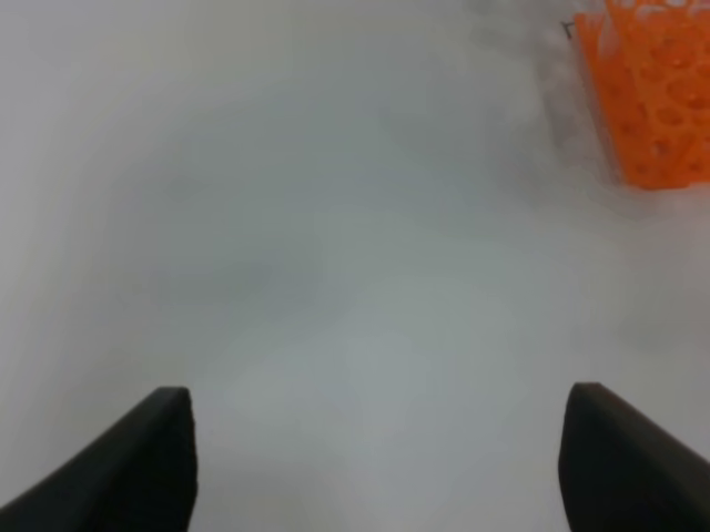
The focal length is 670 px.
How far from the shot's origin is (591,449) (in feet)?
0.357

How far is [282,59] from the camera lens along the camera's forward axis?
47.3 centimetres

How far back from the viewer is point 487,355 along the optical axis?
0.380 m

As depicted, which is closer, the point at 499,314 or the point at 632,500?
the point at 632,500

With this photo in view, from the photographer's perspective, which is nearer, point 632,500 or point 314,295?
point 632,500

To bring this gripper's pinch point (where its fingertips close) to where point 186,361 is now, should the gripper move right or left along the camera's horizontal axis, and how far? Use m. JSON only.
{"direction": "left", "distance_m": 0.101}

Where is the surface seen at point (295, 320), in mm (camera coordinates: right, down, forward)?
(-38, 29, 388)

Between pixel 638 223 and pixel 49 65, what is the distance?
0.407 meters

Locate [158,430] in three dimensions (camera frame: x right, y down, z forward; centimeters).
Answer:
(-3.1, 2.5, 10.4)

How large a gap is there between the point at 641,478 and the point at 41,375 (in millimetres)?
356

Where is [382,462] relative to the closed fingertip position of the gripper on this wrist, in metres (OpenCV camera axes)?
(0.008, 0.071, 0.230)

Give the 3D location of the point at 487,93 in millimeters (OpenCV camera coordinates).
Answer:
(86, -120, 460)

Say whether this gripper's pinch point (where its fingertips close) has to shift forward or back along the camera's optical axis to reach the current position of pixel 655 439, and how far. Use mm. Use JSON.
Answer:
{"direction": "back", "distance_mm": 24}

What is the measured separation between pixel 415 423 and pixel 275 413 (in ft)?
0.249

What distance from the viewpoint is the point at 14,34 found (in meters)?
0.485

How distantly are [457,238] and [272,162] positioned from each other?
0.424 ft

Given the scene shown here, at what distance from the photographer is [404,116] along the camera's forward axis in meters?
0.451

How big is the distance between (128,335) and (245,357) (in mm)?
69

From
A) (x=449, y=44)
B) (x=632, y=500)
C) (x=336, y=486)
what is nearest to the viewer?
(x=632, y=500)

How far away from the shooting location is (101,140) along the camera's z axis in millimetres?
444

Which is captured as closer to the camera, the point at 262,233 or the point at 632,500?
the point at 632,500

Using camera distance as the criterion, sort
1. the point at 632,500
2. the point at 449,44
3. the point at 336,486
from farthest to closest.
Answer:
the point at 449,44 → the point at 336,486 → the point at 632,500

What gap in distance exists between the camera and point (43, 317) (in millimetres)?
390

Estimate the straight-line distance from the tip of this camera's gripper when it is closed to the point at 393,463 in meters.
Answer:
0.241

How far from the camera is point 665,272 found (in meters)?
0.403

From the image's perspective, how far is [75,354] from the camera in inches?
14.97

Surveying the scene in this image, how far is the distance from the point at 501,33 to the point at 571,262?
18.3 cm
